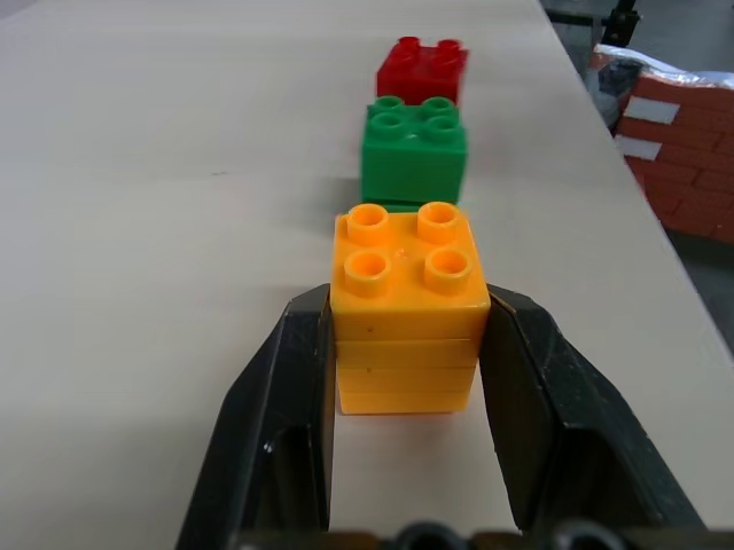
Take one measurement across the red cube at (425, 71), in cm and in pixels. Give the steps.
Real size ≈ 3.1 cm
Opposite edges: (379, 69), (462, 74)
Size in pixels = sqrt((462 - 379)^2 + (74 - 69)^2) = 83 px
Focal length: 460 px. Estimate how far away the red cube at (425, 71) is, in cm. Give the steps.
Depth = focal length * real size / size in pixels = 460 * 3.1 / 83 = 17.2 cm
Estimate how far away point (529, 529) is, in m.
0.072
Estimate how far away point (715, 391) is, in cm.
11.5
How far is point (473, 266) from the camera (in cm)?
9.5
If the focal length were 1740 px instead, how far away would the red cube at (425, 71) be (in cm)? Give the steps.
Depth = focal length * real size / size in pixels = 1740 * 3.1 / 83 = 65.0 cm
